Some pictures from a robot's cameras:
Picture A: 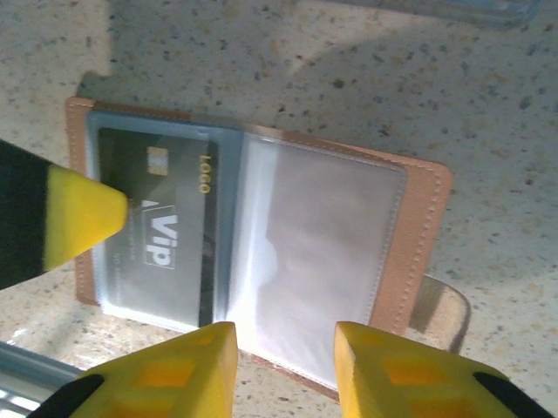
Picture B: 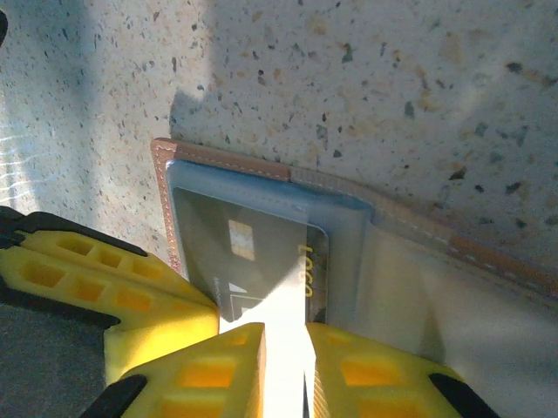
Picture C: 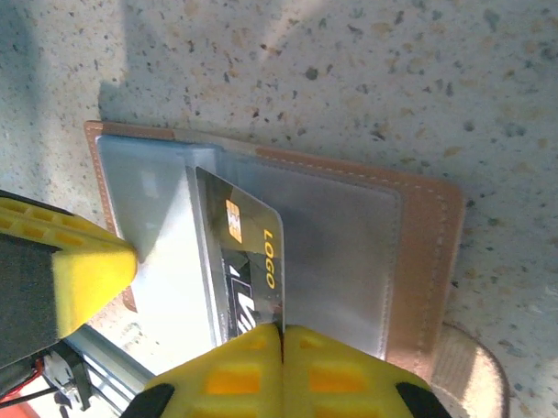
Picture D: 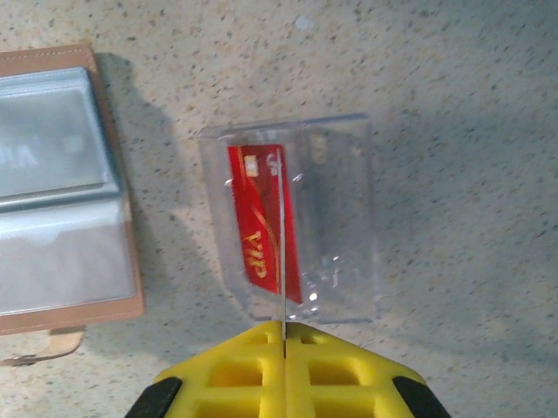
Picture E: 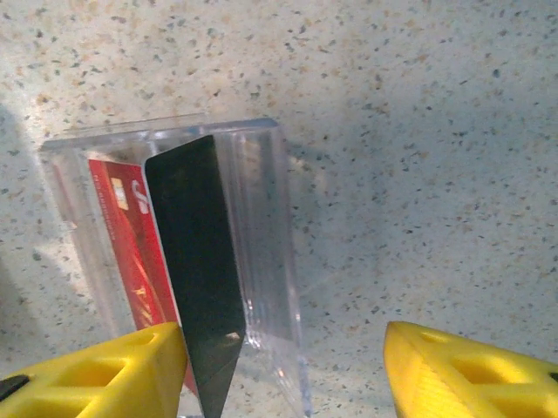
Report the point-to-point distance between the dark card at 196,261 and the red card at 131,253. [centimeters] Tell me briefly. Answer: Straight line: 4.0 cm.
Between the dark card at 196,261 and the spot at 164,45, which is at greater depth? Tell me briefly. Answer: I think the spot at 164,45.
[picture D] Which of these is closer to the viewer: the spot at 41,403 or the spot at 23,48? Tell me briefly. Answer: The spot at 23,48 is closer.
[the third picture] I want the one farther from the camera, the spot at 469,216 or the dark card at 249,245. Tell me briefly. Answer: The dark card at 249,245 lies farther out.
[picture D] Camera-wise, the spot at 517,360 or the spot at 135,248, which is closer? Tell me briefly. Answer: Pretty sure it's the spot at 135,248.
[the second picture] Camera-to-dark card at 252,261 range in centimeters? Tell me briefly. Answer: 9.5 cm.
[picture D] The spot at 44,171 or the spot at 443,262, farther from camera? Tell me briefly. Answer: The spot at 443,262 is the more distant one.
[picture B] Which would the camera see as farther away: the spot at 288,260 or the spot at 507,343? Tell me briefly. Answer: I think the spot at 288,260.
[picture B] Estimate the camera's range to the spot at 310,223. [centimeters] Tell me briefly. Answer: I'd say 7.8 cm.
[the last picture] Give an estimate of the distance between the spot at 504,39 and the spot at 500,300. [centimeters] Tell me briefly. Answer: Close to 12.8 cm.
